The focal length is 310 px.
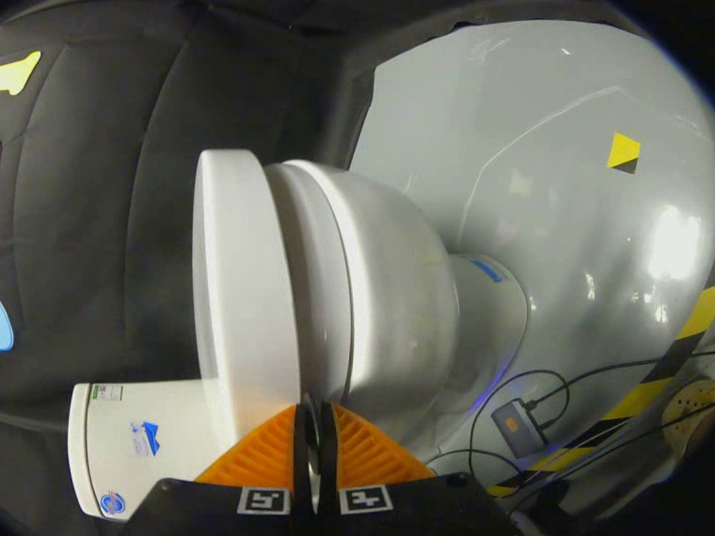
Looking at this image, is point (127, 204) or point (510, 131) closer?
point (510, 131)

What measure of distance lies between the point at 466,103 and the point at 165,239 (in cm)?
79.4

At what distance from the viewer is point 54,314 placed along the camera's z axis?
56.5cm

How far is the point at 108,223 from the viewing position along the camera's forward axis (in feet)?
1.915

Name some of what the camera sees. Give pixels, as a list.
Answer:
- toilet lid [244,285]

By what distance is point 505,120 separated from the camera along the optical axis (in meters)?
0.424

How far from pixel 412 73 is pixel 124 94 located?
0.697 metres

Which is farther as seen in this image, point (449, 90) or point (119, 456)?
point (449, 90)

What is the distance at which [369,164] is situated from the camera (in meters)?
0.739

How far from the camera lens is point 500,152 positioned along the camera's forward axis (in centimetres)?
44.2

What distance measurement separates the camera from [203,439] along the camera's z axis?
36.5 cm

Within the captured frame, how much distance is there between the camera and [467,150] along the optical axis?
1.639 feet

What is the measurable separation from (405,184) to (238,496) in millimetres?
653

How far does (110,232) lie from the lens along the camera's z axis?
59.7cm

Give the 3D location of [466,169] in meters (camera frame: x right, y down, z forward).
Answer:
(0.199, -0.201, 0.505)

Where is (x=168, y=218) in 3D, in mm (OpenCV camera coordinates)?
(-477, -152, 675)

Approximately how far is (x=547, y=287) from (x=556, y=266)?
36 millimetres

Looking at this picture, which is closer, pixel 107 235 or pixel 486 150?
pixel 486 150
